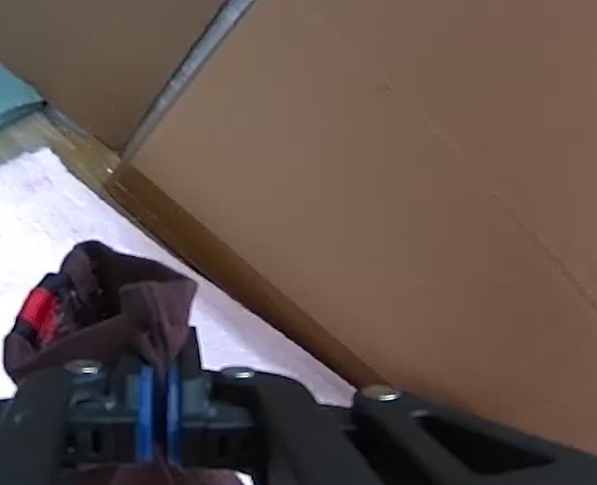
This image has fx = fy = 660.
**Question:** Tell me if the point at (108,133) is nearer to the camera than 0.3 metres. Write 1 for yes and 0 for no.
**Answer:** 0

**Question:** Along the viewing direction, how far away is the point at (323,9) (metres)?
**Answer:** 0.303

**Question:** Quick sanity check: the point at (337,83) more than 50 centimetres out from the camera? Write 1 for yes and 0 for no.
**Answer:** 0

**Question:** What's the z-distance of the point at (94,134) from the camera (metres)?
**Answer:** 0.411

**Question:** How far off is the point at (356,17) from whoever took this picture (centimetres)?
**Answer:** 30.2

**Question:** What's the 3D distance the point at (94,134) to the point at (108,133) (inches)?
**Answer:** 0.4

